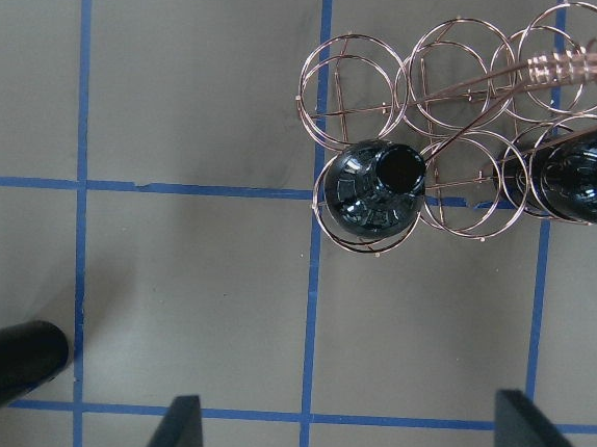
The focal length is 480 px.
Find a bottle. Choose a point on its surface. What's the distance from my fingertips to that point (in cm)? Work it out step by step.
Where the fingertips would meet: pixel (345, 403), depth ≈ 16.0 cm
Bottle: pixel (374, 181), depth ≈ 24.6 cm
Forward = object depth - fingertip depth = 24.6 - 16.0 = 8.6 cm
Right of the fingertips ≈ 2.1 cm
Down from the fingertips ≈ -8.1 cm
Straight-line distance = √(forward² + right² + down²) = √(8.6² + 2.1² + (-8.1)²) = 12.0 cm
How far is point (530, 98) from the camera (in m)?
0.49
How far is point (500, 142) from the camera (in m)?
0.49
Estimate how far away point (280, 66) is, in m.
0.49
